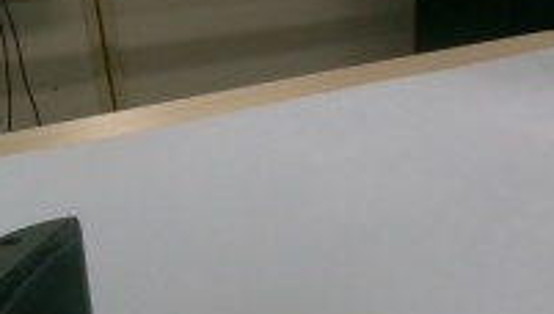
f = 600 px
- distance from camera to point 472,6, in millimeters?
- 1497 mm
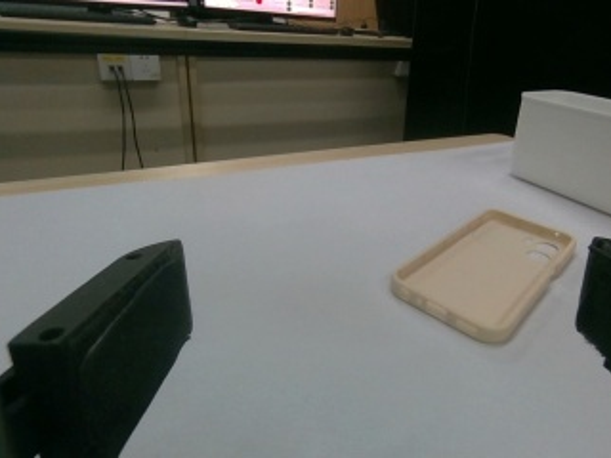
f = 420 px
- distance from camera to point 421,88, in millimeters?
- 1429 mm
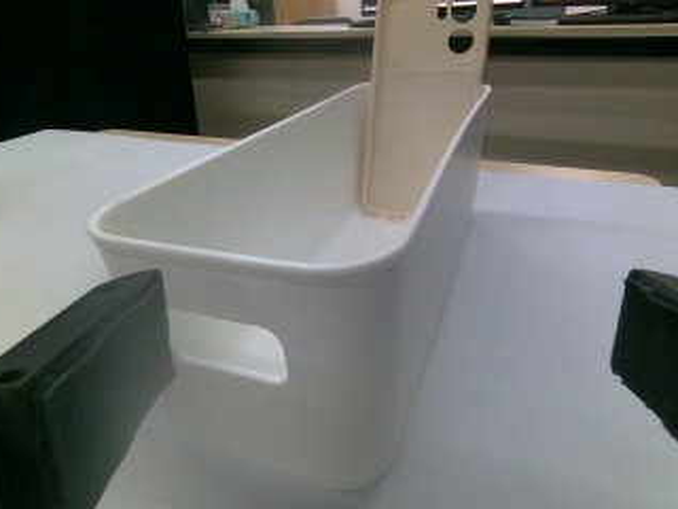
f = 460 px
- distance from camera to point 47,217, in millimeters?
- 394 mm
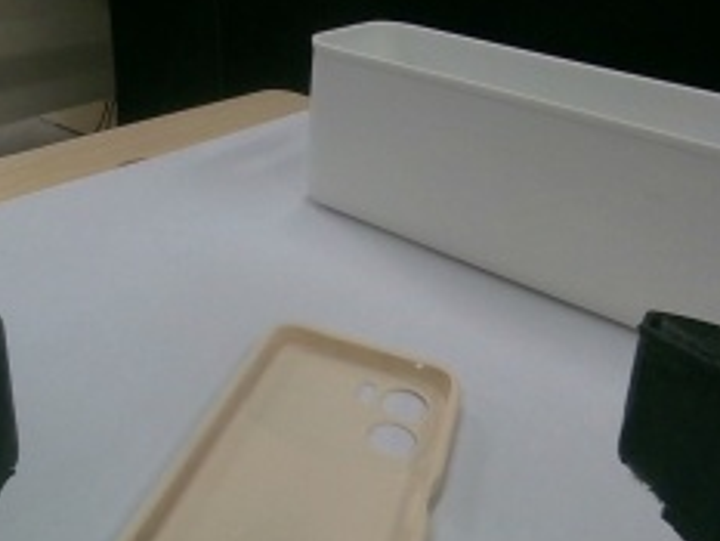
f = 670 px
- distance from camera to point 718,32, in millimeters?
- 907 mm
